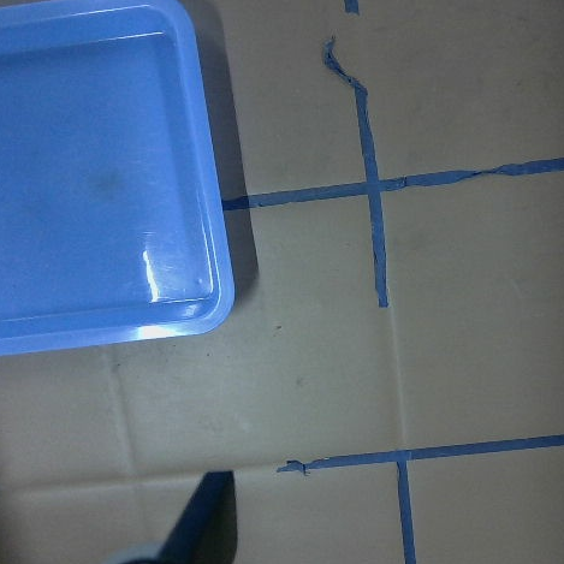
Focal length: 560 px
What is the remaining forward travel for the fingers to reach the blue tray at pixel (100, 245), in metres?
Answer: 0.316 m
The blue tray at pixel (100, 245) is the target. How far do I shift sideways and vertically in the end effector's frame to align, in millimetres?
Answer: left by 233 mm and up by 57 mm
